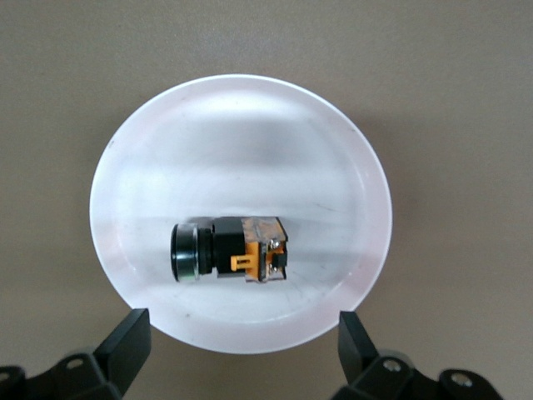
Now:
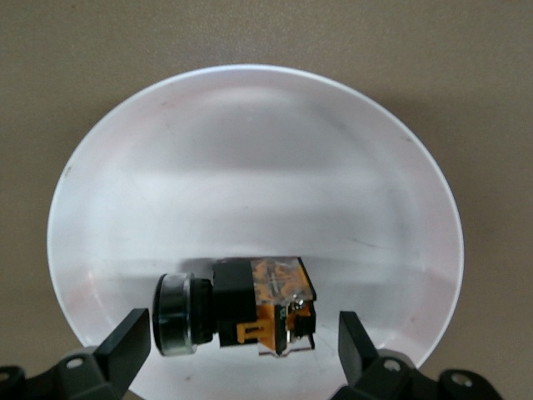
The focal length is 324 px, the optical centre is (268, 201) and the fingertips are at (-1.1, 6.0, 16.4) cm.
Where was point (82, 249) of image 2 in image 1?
[113, 208]
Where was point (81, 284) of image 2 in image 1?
[111, 235]
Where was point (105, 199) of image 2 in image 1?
[133, 169]
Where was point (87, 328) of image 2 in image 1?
[115, 270]
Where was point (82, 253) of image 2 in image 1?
[113, 211]
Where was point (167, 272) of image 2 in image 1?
[179, 223]
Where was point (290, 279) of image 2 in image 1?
[269, 229]
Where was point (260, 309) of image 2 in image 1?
[247, 246]
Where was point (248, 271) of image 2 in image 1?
[239, 223]
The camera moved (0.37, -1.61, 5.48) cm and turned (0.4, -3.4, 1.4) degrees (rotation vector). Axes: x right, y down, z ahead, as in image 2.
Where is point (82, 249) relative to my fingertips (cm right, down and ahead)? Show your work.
In image 1: (113, 208)
Lens distortion: small
Corrected for the turn = (113, 208) rotated by (-0.4, 3.4, -1.4) degrees = (136, 214)
Parallax in x = 136 - 82 = 54 px
Pixels from centre = 136 - 268 = -132 px
Depth = (focal length * move right - pixels from centre * move ahead) / parallax = (324 * 0.37 - (-132) * 5.48) / 54 = (119.88 - (-723.36)) / 54 = 843.24 / 54 = 15.6 cm
Right of the camera ~ -9.1 cm
Down from the camera ~ 2.4 cm
From the fingertips = (right, down, depth) - fingertips = (-9.1, 2.4, 15.6) - (-1.1, 6.0, 16.4) = (-8.0, -3.6, -0.8) cm
Is that point where the fingertips would close? no
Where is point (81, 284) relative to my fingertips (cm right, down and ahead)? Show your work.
In image 1: (111, 235)
Lens distortion: small
Corrected for the turn = (111, 235) rotated by (-0.4, 3.4, -1.4) degrees = (135, 240)
Parallax in x = 135 - 81 = 54 px
Pixels from centre = 135 - 268 = -133 px
Depth = (focal length * move right - pixels from centre * move ahead) / parallax = (324 * 0.37 - (-133) * 5.48) / 54 = (119.88 - (-728.84)) / 54 = 848.72 / 54 = 15.7 cm
Right of the camera ~ -9.2 cm
Down from the camera ~ 4.1 cm
From the fingertips = (right, down, depth) - fingertips = (-9.2, 4.1, 15.7) - (-1.1, 6.0, 16.4) = (-8.1, -1.9, -0.7) cm
Is that point where the fingertips would close? no
